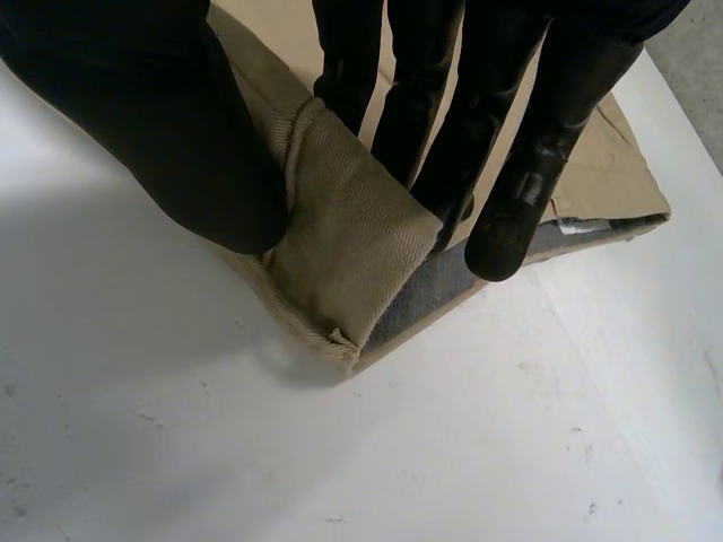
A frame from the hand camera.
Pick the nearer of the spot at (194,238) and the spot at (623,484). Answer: spot at (194,238)
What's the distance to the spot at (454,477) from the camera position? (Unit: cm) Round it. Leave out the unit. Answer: 17
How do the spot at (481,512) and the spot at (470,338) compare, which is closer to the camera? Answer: spot at (481,512)
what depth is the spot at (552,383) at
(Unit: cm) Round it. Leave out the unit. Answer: 22
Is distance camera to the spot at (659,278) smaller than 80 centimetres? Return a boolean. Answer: True
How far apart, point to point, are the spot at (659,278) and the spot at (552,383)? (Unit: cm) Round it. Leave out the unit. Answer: 19
